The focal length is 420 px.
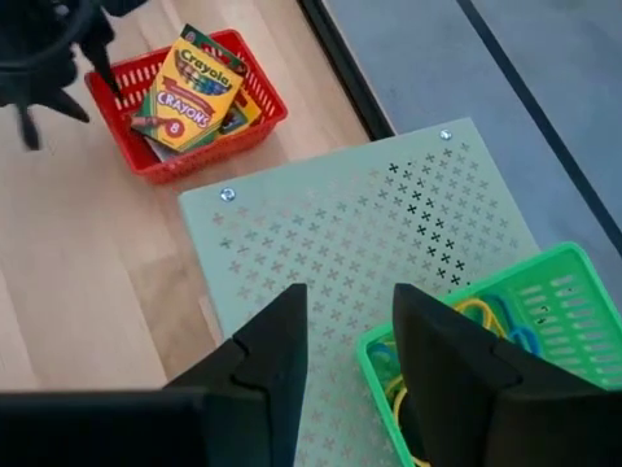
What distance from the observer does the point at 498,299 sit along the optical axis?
0.909 feet

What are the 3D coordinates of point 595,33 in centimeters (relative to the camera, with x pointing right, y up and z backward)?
(132.2, 93.0, -191.8)

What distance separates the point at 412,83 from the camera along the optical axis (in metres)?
1.575

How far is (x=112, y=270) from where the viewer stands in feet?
1.239

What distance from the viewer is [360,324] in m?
0.252

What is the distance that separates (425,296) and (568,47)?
224.6 cm

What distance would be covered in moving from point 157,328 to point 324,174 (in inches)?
8.32

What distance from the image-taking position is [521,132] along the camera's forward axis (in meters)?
1.630

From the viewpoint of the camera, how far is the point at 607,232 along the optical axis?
1.580 m

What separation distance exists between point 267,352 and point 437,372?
3.2cm

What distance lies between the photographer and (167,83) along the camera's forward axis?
0.387 metres

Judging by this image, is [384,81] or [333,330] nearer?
[333,330]

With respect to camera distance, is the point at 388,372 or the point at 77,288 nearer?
the point at 388,372

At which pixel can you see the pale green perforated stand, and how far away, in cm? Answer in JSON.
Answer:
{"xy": [331, 234], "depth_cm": 26.5}

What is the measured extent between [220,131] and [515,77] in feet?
5.536

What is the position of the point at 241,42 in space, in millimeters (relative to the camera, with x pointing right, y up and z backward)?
(-68, 188, -414)

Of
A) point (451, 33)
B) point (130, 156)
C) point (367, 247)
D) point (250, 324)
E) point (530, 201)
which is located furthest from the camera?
point (451, 33)

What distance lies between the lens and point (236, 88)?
41.0 cm

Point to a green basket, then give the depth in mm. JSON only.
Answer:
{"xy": [570, 292], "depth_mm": 256}
